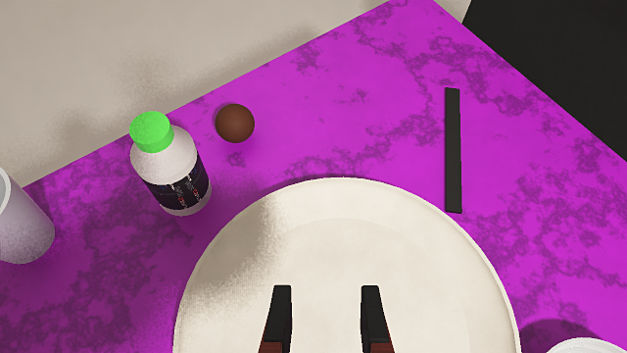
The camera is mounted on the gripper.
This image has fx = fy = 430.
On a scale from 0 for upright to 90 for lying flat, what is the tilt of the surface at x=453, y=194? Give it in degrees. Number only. 90
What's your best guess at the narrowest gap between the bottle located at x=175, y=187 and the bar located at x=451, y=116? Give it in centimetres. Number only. 23
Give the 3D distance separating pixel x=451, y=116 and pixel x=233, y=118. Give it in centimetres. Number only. 23
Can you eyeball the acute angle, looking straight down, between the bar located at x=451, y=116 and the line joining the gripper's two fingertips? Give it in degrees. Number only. 83
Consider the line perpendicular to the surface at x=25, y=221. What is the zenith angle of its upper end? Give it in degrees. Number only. 84
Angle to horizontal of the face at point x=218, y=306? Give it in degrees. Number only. 19
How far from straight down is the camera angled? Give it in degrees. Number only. 28
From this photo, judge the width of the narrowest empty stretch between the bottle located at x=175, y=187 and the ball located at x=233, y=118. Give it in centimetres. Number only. 4
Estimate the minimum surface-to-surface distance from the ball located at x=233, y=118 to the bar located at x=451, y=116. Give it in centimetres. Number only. 20
